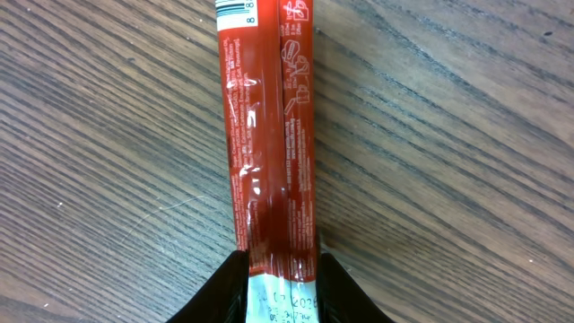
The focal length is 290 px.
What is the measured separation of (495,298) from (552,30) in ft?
0.30

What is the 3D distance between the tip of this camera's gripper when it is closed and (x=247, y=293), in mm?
16

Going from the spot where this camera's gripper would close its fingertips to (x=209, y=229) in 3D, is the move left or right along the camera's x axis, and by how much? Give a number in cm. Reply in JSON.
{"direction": "left", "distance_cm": 2.9}

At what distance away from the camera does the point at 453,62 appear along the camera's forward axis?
3.57 inches

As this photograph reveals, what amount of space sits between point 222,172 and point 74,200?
64mm

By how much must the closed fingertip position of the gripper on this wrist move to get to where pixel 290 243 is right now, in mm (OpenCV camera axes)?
(2, -9, -3)

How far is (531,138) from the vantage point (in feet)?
0.30

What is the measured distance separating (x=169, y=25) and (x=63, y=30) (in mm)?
40

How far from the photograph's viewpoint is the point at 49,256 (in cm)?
12.4

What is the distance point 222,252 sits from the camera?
0.374ft

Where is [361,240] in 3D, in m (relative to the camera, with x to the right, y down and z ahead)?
(0.028, 0.029, 0.106)

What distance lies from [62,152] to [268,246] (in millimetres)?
90

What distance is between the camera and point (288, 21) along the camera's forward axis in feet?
0.27

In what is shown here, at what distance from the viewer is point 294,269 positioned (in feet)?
0.31

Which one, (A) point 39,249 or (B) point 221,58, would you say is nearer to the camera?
(B) point 221,58

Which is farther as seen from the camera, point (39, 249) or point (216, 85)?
point (39, 249)

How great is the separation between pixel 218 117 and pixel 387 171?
2.43 inches

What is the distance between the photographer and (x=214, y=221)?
0.11 m

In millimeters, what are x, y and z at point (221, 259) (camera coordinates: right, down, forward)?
(-25, 39, 115)

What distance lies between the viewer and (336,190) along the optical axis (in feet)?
0.34

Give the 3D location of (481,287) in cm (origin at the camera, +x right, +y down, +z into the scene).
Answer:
(7.2, 4.6, 10.5)

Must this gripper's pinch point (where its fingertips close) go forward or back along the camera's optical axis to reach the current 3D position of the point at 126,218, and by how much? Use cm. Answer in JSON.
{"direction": "forward", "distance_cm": 2.1}

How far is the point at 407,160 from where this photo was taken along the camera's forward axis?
98 mm

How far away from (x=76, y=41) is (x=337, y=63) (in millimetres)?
93
